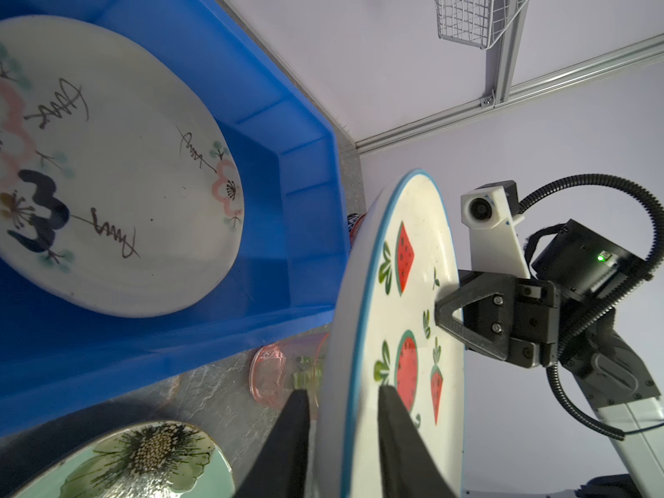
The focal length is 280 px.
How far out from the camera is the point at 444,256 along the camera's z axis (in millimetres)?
212

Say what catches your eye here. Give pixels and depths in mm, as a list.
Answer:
- cream floral plate (86, 164): 194 mm

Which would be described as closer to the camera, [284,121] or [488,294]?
[488,294]

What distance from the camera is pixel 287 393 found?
36.0 centimetres

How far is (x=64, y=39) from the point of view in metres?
0.18

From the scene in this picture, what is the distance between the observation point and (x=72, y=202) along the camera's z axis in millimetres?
183

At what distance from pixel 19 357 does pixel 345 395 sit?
7.96 inches

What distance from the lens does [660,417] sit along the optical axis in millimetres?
261

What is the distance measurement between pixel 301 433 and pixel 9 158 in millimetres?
209

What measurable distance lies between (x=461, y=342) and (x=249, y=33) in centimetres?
49.4

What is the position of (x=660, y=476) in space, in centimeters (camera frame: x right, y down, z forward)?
(31.9, 20.7, 26.6)

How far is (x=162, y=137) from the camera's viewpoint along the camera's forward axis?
9.75 inches

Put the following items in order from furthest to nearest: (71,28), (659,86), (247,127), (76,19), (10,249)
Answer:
(659,86), (247,127), (76,19), (71,28), (10,249)

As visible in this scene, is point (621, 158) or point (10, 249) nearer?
point (10, 249)

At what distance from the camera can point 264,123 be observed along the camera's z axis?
0.35 metres

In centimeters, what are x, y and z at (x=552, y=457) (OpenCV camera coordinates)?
(50.1, 44.2, 62.7)

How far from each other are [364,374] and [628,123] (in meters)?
0.89

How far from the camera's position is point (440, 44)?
1.810 feet
